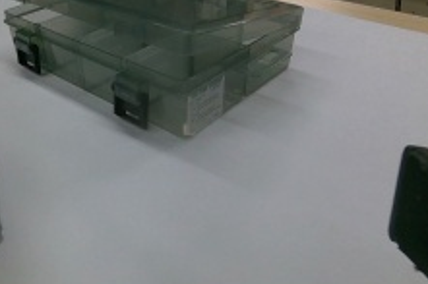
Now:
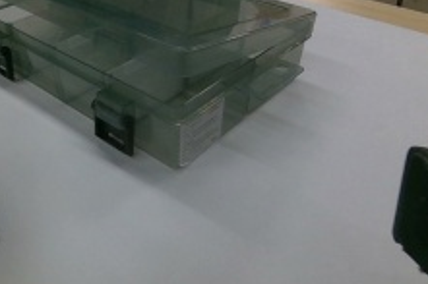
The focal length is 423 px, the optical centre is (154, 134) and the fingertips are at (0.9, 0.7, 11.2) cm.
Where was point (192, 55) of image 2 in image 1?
[197, 37]
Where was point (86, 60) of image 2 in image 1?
[106, 49]
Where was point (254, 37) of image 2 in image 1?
[250, 25]
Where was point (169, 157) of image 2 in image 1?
[178, 128]
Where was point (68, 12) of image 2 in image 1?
[92, 10]
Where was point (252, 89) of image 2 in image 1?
[249, 70]
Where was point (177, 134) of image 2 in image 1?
[184, 105]
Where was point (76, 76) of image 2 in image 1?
[97, 63]
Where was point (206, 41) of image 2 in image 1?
[208, 26]
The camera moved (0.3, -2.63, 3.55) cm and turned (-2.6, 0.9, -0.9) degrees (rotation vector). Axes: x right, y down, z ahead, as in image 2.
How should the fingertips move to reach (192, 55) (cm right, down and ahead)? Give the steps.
Match in image 1: (197, 37)
Lens distortion: small
Corrected for the turn = (197, 37) rotated by (2.6, -0.9, 0.9) degrees = (192, 17)
Shift in y = 17 - 55 = -38 px
Pixels from centre = 17 - 134 = -117 px
Depth = (focal length * move down - pixels from centre * move ahead) / shift = (423 * (-2.63) - (-117) * 3.55) / (-38) = (-1112.49 - (-415.35)) / (-38) = -697.14 / (-38) = 18.3 cm
Right of the camera = (x - centre x) * depth / focal length = (192 - 154) * 18.3 / 423 = 1.6 cm
Down from the camera = (y - centre y) * depth / focal length = (55 - 134) * 18.3 / 423 = -3.4 cm
From the fingertips = (right, down, depth) - fingertips = (1.6, -3.4, 18.3) - (0.9, 0.7, 11.2) = (0.7, -4.1, 7.1) cm
Between the fingers? no
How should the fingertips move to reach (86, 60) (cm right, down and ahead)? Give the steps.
Match in image 1: (106, 49)
Lens distortion: small
Corrected for the turn = (106, 49) rotated by (2.6, -0.9, 0.9) degrees = (100, 28)
Shift in y = 28 - 60 = -32 px
Pixels from centre = 28 - 134 = -106 px
Depth = (focal length * move down - pixels from centre * move ahead) / shift = (423 * (-2.63) - (-106) * 3.55) / (-32) = (-1112.49 - (-376.3)) / (-32) = -736.19 / (-32) = 23.0 cm
Right of the camera = (x - centre x) * depth / focal length = (86 - 154) * 23.0 / 423 = -3.7 cm
Down from the camera = (y - centre y) * depth / focal length = (60 - 134) * 23.0 / 423 = -4.0 cm
From the fingertips = (right, down, depth) - fingertips = (-3.7, -4.0, 23.0) - (0.9, 0.7, 11.2) = (-4.6, -4.7, 11.8) cm
Between the fingers? no
